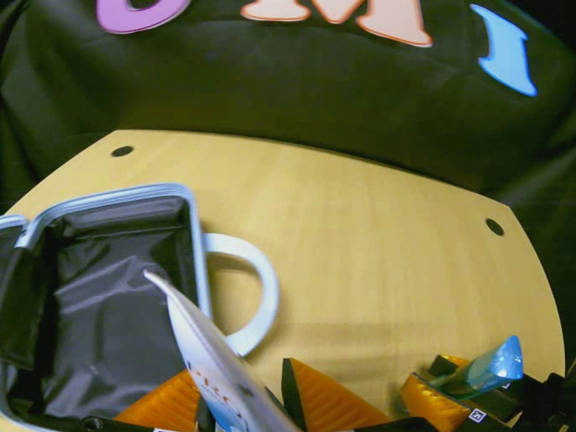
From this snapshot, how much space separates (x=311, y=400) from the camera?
0.076 m

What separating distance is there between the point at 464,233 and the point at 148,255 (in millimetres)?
521

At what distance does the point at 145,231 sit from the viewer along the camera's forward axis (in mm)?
315

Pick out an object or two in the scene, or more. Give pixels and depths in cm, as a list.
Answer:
- small pale-blue suitcase [112, 196]: 28.4 cm
- white skin care tube [229, 366]: 6.8 cm
- wooden table [372, 266]: 34.1 cm

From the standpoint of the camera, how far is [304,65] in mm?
439

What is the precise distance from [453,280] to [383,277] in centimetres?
12.5

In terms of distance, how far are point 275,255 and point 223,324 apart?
0.121m

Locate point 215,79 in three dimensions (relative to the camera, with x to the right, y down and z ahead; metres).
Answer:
(-0.136, -0.329, 0.481)

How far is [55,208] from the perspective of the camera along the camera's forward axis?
0.250 meters

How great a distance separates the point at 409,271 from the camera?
0.340 m

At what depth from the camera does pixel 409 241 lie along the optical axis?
0.388m

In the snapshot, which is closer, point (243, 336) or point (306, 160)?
point (243, 336)

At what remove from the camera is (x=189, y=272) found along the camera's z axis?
0.272 meters

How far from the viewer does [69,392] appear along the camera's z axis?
13.7cm

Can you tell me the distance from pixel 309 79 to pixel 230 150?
9.17 inches

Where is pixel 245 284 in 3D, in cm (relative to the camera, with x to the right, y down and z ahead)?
(-4.8, 8.8, 29.2)

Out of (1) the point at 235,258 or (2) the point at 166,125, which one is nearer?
(1) the point at 235,258

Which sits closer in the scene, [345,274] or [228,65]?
[345,274]
